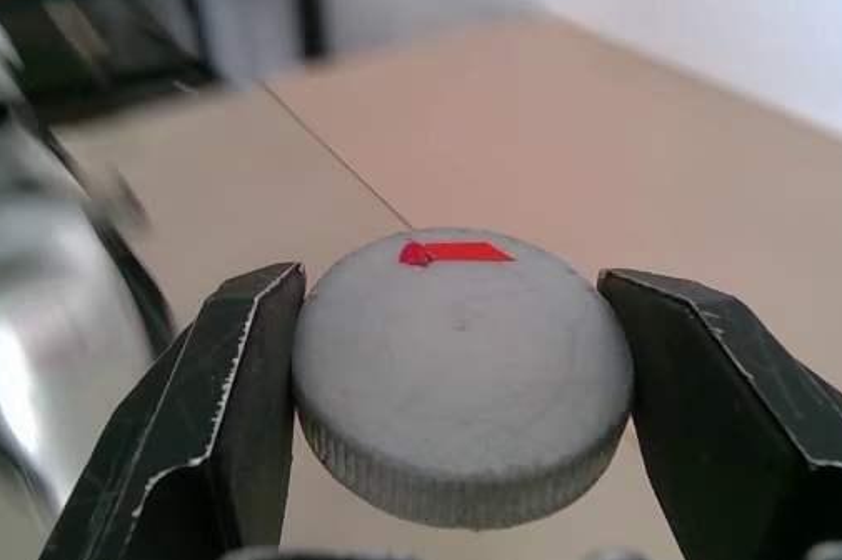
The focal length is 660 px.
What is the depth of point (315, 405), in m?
0.081
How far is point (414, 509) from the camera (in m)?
0.075
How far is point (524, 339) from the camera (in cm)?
8.9
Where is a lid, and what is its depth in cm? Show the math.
Location: (462, 369)
Edges: (292, 360), (630, 397)
Size in pixels = sqrt((630 - 292)^2 + (397 - 360)^2) = 340 px
True size ≈ 4.3 cm
Distance from the camera = focal length * true size / size in pixels = 660 * 4.3 / 340 = 8.3 cm
